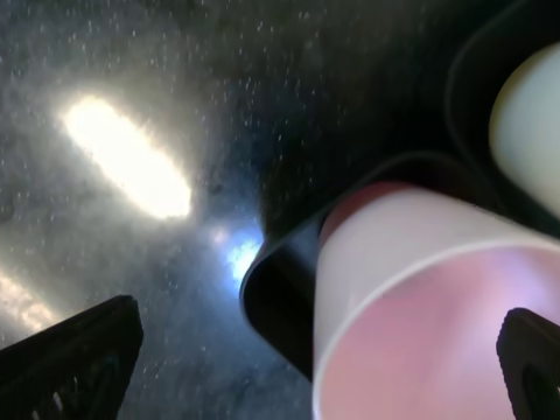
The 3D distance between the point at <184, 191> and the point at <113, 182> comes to 0.028 m.
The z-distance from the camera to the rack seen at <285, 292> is 0.175 m.
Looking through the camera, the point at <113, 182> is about 0.157 m away.
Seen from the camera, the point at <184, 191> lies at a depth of 0.160 m.
